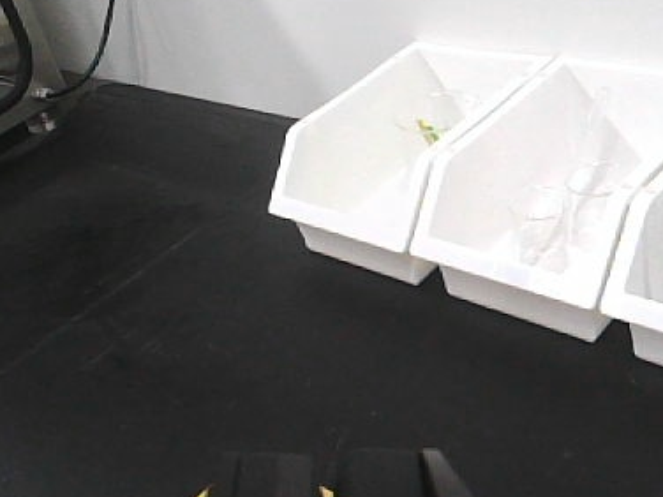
How much more remote from the camera is point (x=372, y=261) than point (x=97, y=483)?

12.8 cm.

How much more remote from the camera is point (x=159, y=87) than point (x=438, y=78)?

35.2 cm.

How much more remote from the camera is point (x=154, y=207) than point (x=588, y=129)?

17.6 cm.

I want to know how far point (x=372, y=261) is from point (x=154, y=207).

30.7 cm.

At what distance from the camera does point (x=618, y=127) appear?

76.0 cm.

